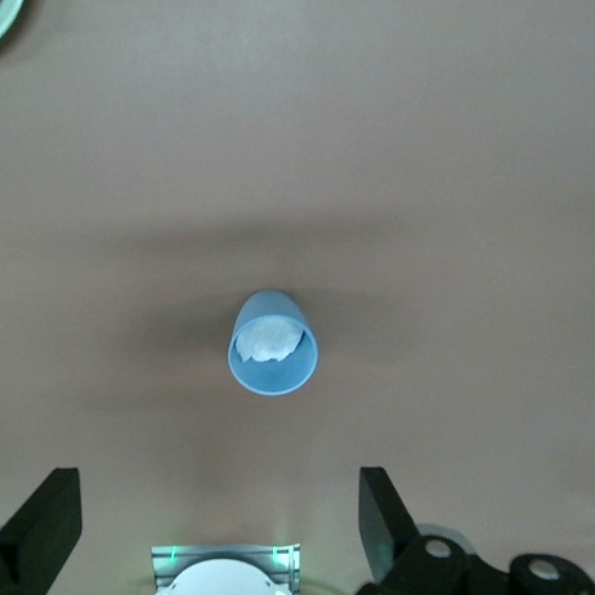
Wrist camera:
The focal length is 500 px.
Looking down the gripper's axis, the fingertips are behind the blue cup seen at (x=272, y=376) by 31.2 cm.
The left/right gap between the gripper fingers and the blue cup seen at (x=272, y=376) measures 2.9 cm right.
